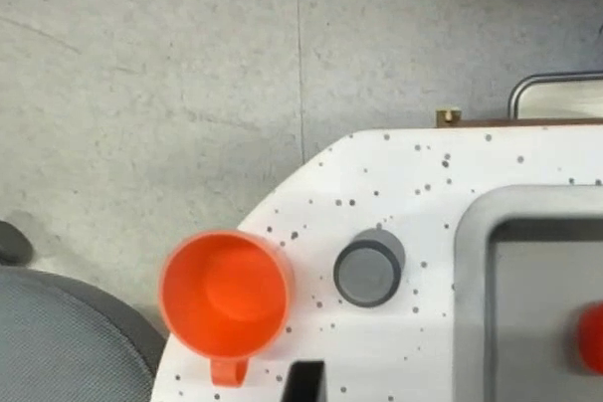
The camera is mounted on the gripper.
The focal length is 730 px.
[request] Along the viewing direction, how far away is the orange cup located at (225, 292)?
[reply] 34.8 cm.
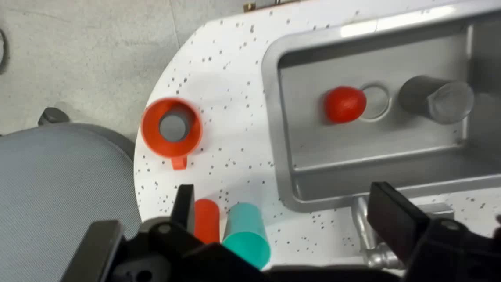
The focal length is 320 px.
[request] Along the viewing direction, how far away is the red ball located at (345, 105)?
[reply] 34.0 cm.
